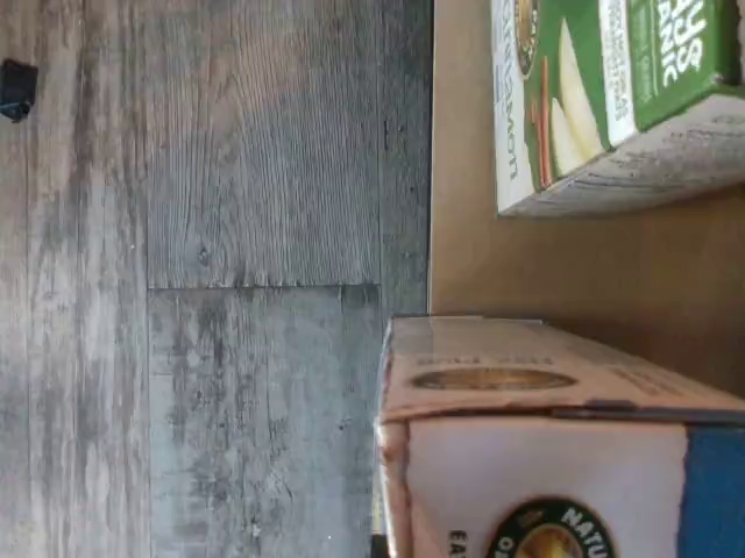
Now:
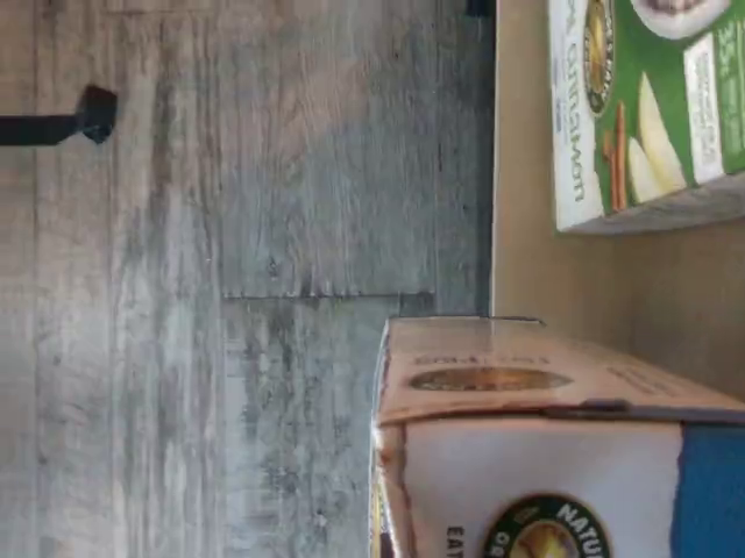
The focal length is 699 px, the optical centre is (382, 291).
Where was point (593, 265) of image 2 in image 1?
[539, 252]
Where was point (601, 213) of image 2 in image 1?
[532, 190]
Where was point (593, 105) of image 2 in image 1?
[522, 65]
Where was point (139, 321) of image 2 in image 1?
[58, 314]
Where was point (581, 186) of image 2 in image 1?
[514, 161]
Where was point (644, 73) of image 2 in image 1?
[564, 20]
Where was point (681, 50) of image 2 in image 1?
out of view
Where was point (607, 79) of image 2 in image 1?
[532, 33]
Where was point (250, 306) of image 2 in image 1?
[179, 298]
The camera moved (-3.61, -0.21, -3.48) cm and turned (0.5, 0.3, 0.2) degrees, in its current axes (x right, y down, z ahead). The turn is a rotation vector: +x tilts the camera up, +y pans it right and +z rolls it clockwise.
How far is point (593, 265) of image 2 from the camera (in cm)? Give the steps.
In image 1: (539, 252)
Lens distortion: small
Without the rotation = (539, 252) rotated by (-0.5, -0.3, -0.2) degrees = (535, 258)
Shift in x = 535 - 593 = -58 px
Pixels from centre = 535 - 382 = 153 px
Depth = (focal length * move right - pixels from centre * move ahead) / shift = (699 * (-3.61) - 153 * (-3.48)) / (-58) = (-2523.39 - (-532.44)) / (-58) = -1990.95 / (-58) = 34.3 cm
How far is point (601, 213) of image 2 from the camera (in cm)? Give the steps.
In image 1: (532, 190)
Lens distortion: small
Without the rotation = (532, 190) rotated by (-0.5, -0.3, -0.2) degrees = (528, 196)
Shift in x = 528 - 601 = -73 px
Pixels from centre = 528 - 382 = 146 px
Depth = (focal length * move right - pixels from centre * move ahead) / shift = (699 * (-3.61) - 146 * (-3.48)) / (-73) = (-2523.39 - (-508.08)) / (-73) = -2015.31 / (-73) = 27.6 cm
